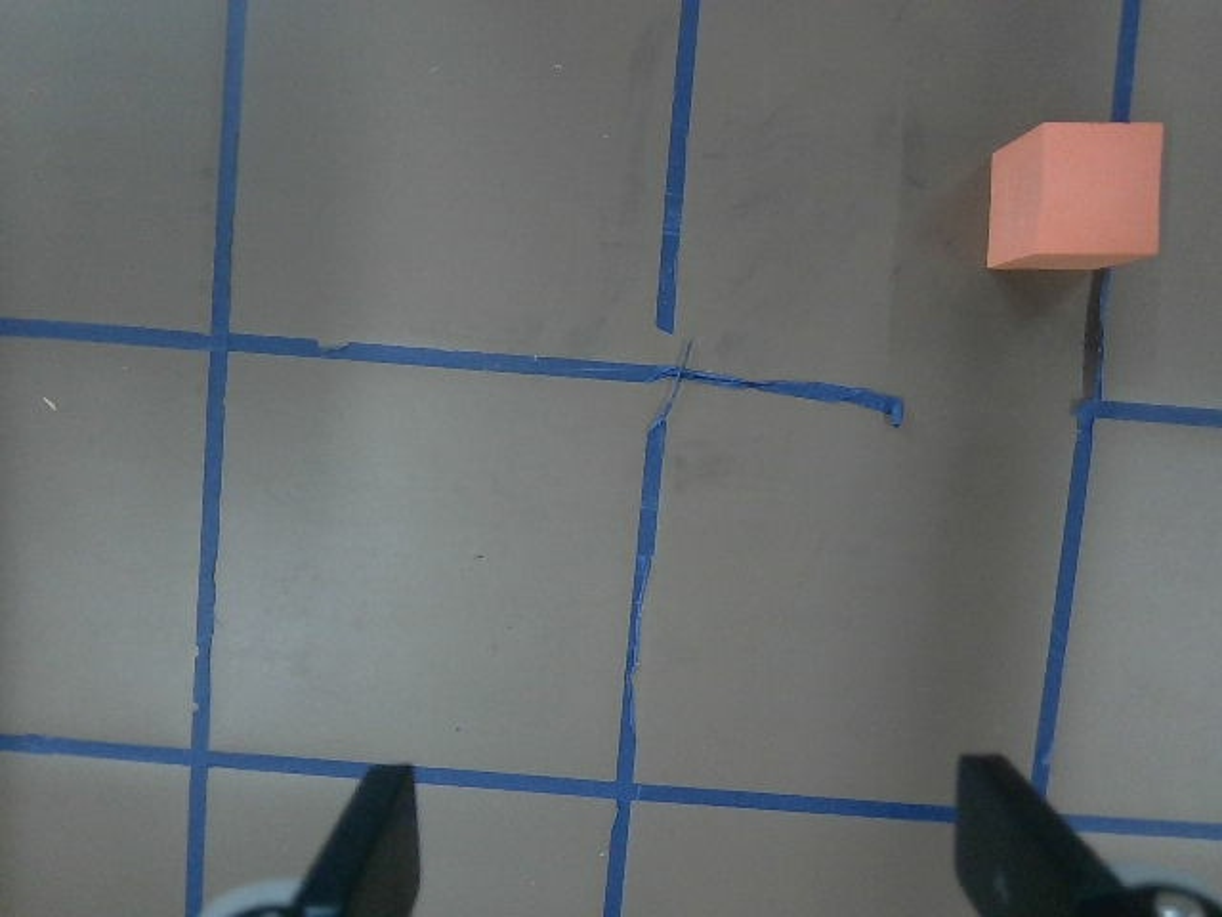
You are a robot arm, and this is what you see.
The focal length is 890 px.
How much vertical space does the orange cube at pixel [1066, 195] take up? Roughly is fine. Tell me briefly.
It's 60 mm tall.
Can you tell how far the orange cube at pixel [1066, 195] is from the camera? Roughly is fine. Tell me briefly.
Somewhere near 422 mm.
